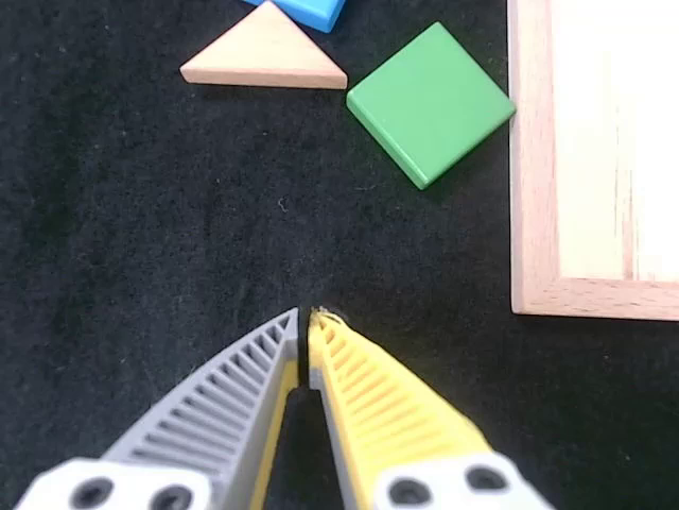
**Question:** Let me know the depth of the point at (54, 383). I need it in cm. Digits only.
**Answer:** 13.6

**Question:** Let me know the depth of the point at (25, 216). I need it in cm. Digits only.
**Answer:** 14.0

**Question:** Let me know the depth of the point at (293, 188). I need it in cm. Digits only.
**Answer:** 14.0

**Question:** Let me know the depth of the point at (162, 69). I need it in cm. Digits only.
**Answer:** 14.4

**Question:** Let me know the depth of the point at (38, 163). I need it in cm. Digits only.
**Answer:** 14.2

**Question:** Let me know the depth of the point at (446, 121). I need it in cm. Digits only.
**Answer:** 13.3

